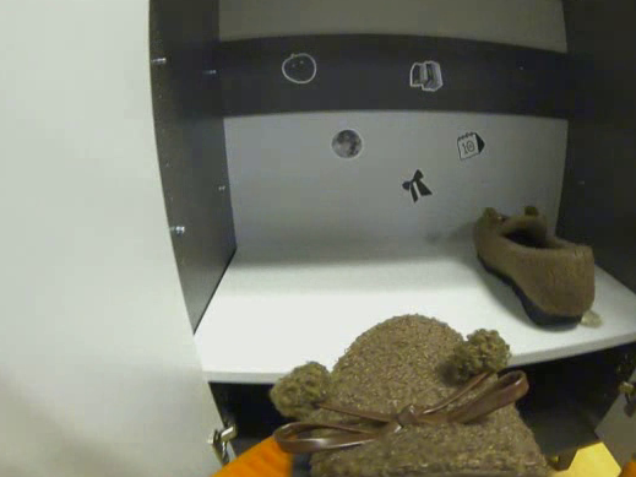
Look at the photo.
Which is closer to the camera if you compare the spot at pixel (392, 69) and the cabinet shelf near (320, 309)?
cabinet shelf near (320, 309)
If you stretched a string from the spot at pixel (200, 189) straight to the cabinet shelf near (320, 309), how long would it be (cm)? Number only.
18.6
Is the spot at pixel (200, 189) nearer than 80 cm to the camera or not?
Yes.
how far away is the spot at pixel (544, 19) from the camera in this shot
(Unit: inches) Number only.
16.3
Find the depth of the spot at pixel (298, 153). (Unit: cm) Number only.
51.4
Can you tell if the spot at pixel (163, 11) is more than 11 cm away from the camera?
Yes.
